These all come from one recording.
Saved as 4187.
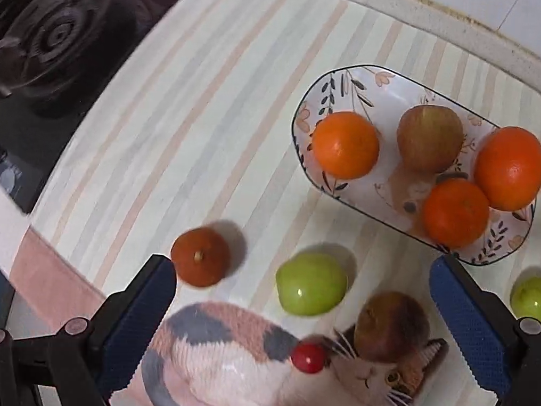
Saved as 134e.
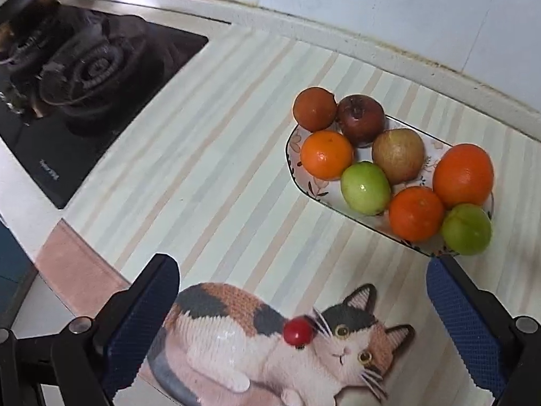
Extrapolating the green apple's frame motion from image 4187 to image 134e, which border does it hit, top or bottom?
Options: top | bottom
top
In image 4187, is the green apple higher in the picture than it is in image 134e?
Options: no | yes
no
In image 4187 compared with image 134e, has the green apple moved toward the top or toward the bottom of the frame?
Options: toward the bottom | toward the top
toward the bottom
